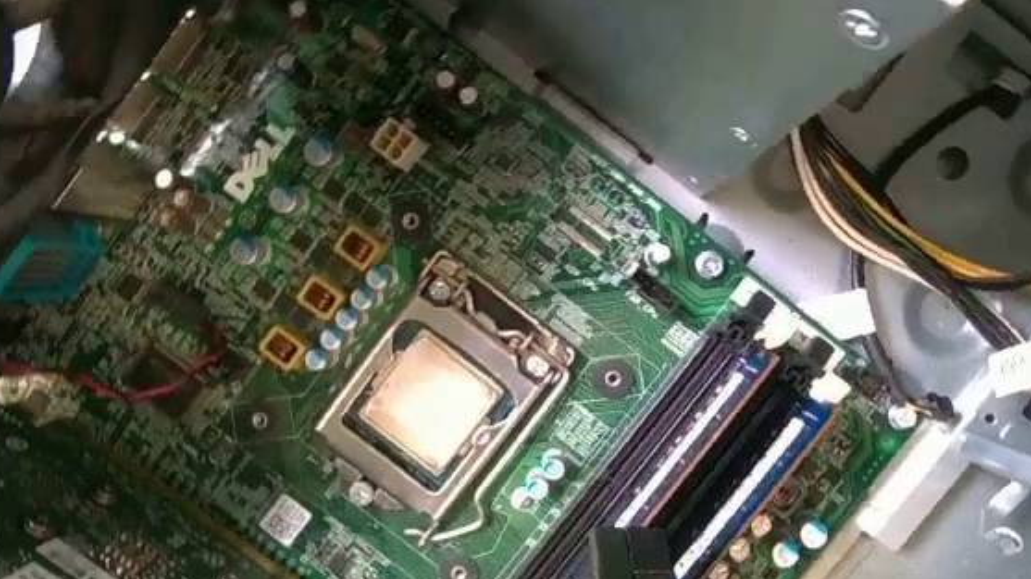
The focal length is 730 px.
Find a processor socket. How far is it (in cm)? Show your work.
Pixel: (445, 398)
Edges: (378, 486), (512, 304)
Size in pixels = √((512 − 378)² + (486 − 304)²) = 226 px
True size ≈ 6.6 cm
Distance = focal length × true size ÷ size in pixels = 730 × 6.6 ÷ 226 = 21.3 cm
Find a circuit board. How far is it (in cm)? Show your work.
Pixel: (350, 171)
Edges: (161, 543), (523, 91)
Size in pixels = √((523 − 161)² + (543 − 91)²) = 579 px
True size ≈ 16.1 cm
Distance = focal length × true size ÷ size in pixels = 730 × 16.1 ÷ 579 = 20.3 cm
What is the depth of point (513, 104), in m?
0.21
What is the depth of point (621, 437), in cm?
21.5
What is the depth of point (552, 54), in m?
0.19
